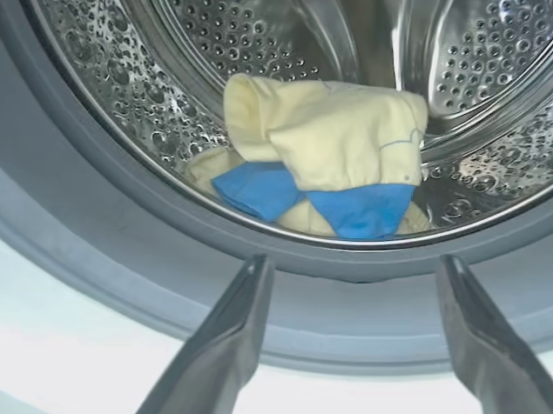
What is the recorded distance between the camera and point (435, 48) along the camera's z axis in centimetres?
44.5

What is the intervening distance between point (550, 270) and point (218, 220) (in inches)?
7.06

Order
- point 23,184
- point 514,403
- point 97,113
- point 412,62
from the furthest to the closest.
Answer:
point 412,62 > point 97,113 > point 23,184 > point 514,403

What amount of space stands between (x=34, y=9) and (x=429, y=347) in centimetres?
23.6

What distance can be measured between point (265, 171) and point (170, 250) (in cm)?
9.3

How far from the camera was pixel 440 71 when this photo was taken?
45.5cm

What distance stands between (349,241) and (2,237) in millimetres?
167

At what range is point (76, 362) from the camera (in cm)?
23.6

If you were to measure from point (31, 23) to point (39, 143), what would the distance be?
58 millimetres

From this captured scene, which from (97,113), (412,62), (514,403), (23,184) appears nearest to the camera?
(514,403)

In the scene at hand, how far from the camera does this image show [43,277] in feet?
0.656

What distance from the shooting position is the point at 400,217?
257 millimetres

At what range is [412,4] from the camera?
1.397 ft

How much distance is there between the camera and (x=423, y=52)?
450mm

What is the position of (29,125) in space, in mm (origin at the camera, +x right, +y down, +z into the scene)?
(-101, -34, 194)

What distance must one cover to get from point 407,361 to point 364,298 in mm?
36

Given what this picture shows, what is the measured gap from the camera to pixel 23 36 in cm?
20.2

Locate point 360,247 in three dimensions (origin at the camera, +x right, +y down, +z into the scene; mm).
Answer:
(50, 24, 251)

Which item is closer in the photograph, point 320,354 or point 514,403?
point 514,403

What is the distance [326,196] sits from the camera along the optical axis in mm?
259

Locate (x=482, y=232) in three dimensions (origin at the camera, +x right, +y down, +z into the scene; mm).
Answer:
(110, 14, 215)

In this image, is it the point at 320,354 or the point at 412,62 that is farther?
the point at 412,62

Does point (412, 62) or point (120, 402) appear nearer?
point (120, 402)
